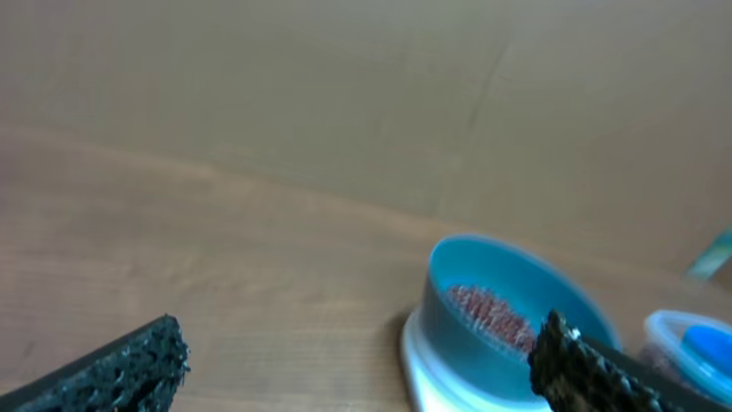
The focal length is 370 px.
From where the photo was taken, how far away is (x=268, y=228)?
47.6 centimetres

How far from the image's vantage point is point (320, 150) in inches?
23.44

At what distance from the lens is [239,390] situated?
27.8 cm

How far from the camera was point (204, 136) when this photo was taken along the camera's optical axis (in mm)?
557

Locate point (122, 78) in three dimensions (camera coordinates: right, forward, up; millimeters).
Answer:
(-337, 504, 176)

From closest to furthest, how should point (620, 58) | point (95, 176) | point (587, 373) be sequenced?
point (587, 373) < point (95, 176) < point (620, 58)

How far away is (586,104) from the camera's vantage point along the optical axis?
24.71 inches

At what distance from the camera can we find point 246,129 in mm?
562

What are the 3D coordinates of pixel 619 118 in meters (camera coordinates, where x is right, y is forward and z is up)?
(0.442, 0.648, 0.156)

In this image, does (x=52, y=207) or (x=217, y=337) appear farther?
(x=52, y=207)

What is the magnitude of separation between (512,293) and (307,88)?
15.48 inches

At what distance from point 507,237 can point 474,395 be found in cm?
44.3

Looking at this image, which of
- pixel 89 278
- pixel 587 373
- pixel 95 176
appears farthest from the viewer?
pixel 95 176

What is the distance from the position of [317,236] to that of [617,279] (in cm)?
56.2

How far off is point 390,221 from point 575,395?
1.703 ft

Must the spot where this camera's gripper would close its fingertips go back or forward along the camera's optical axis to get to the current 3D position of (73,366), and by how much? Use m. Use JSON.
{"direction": "back", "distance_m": 0.028}

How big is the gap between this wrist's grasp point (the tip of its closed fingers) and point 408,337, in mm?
270

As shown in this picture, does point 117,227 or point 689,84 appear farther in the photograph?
point 689,84

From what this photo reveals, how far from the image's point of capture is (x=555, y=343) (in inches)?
3.58

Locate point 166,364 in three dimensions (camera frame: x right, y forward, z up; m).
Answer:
(-0.048, 0.088, -0.038)

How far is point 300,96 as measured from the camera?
55.2 cm

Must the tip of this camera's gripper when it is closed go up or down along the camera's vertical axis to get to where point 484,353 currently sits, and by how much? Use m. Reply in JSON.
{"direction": "down", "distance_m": 0.073}

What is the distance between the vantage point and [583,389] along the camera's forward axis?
79 mm

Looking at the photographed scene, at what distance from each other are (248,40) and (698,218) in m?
0.951

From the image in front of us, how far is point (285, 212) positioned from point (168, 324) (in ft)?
1.454

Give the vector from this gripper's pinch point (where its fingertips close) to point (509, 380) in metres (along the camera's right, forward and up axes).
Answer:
(0.106, 0.178, -0.095)

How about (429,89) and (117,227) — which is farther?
(429,89)
